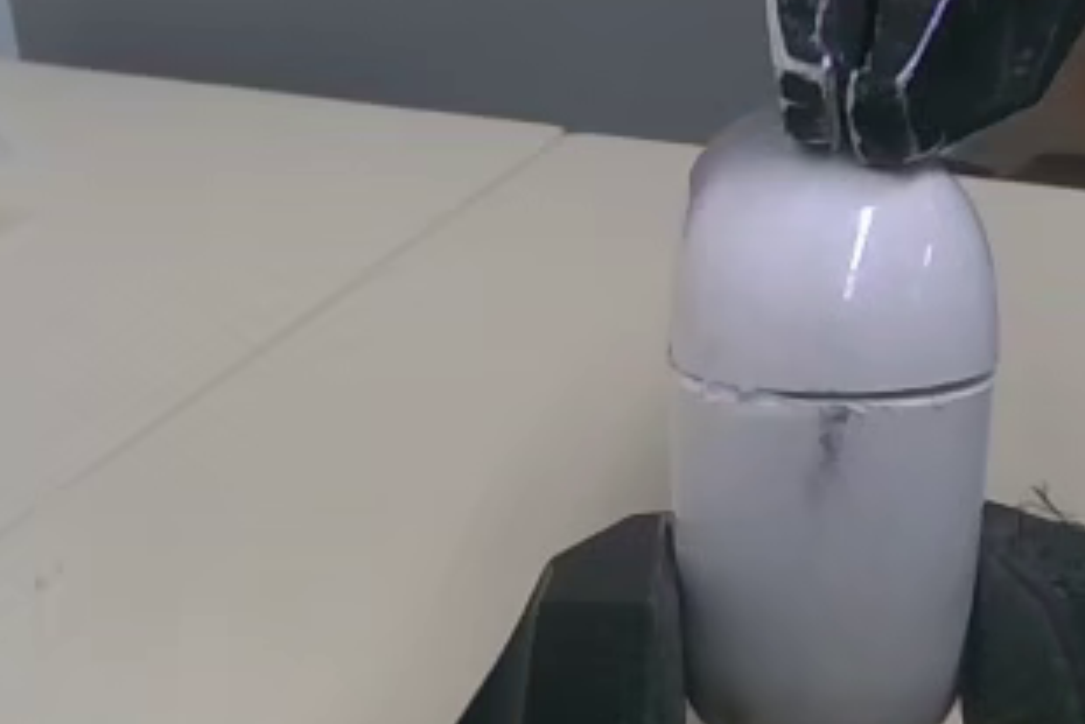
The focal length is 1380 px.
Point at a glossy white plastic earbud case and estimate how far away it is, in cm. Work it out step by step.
Location: (834, 278)
Endpoints: (672, 439), (986, 468)
Span in the image = √((986 - 672)² + (468 - 439)²) = 315 px
Actual span ≈ 1.9 cm
Depth = focal length · actual span / span in the image = 1380 · 1.9 / 315 = 8.3 cm
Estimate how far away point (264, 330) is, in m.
0.409
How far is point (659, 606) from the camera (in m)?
0.080
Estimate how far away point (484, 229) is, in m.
0.491
